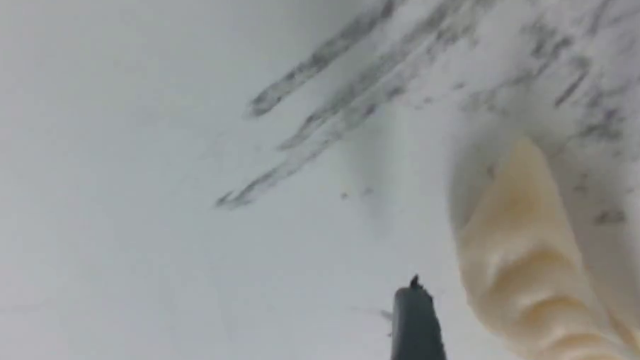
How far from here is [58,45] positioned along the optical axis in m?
0.137

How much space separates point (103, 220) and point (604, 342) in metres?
0.114

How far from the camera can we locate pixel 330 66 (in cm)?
13.8

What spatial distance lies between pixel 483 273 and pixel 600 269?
2.9 centimetres

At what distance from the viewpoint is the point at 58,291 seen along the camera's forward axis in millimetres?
150

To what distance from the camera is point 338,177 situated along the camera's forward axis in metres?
0.144

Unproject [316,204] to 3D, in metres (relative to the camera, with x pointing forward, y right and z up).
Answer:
(0.146, -0.001, -0.006)

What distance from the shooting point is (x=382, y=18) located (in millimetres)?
136

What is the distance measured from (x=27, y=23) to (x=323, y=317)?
93 millimetres

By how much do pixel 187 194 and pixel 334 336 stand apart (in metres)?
0.048

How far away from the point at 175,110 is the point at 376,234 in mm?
53

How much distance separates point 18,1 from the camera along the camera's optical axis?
0.443 feet

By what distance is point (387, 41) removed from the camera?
0.137 meters

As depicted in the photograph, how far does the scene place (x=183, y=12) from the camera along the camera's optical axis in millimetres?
135

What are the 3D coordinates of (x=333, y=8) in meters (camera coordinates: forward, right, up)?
(0.135, 0.003, 0.036)

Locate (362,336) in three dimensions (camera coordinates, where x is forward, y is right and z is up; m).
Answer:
(0.153, 0.010, -0.037)

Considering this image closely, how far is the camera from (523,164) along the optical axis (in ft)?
0.466

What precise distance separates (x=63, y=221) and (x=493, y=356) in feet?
0.347
